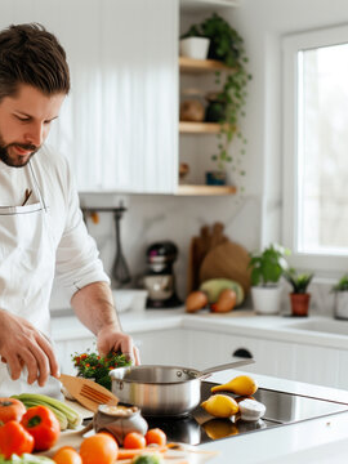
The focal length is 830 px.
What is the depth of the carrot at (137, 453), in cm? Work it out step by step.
Endpoints: (117, 456), (164, 453)
Actual span ≈ 8.5 cm
Apparent span = √((164 − 117)² + (456 − 453)²) = 47 px
Distance = focal length × actual span ÷ apparent span = 830 × 8.5 ÷ 47 = 150.1 cm
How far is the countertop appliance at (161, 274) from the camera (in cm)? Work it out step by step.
Endpoints: (160, 241), (162, 308)
Actual span ≈ 35.0 cm
Apparent span = √((162 − 160)² + (308 − 241)²) = 67 px
Distance = focal length × actual span ÷ apparent span = 830 × 35.0 ÷ 67 = 433.6 cm
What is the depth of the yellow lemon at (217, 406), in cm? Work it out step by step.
Endpoints: (201, 406), (238, 406)
Actual span ≈ 8.3 cm
Apparent span = 238 − 201 = 37 px
Distance = focal length × actual span ÷ apparent span = 830 × 8.3 ÷ 37 = 186.2 cm
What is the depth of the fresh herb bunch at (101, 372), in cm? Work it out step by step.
Endpoints: (73, 365), (130, 365)
Actual span ≈ 13.9 cm
Apparent span = 130 − 73 = 57 px
Distance = focal length × actual span ÷ apparent span = 830 × 13.9 ÷ 57 = 202.4 cm
